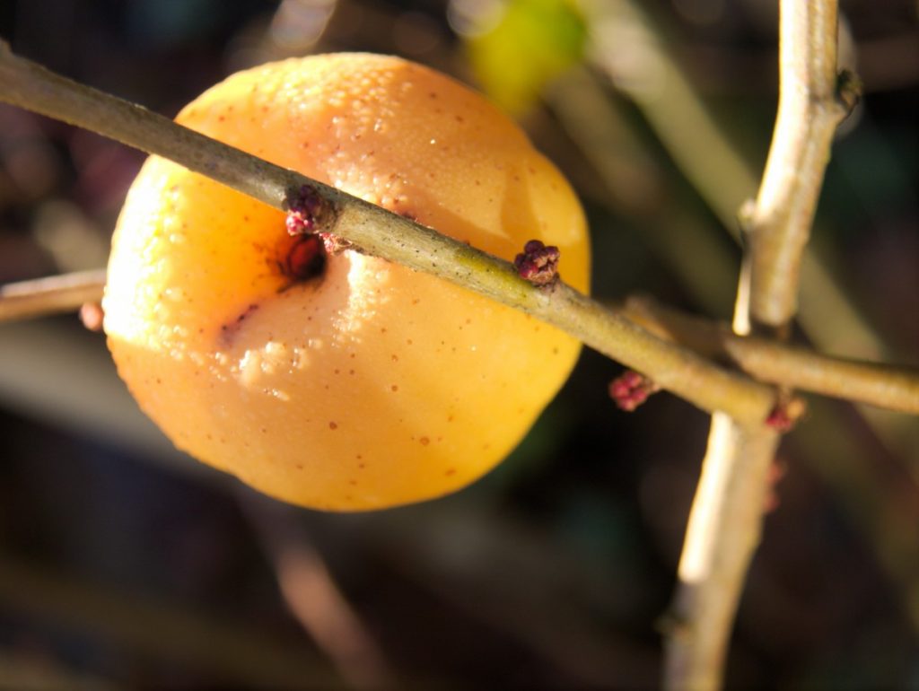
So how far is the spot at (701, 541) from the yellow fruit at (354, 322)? About 54 millimeters.
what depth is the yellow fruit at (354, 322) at About 116 millimeters.
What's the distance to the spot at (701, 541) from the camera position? About 149 millimeters.
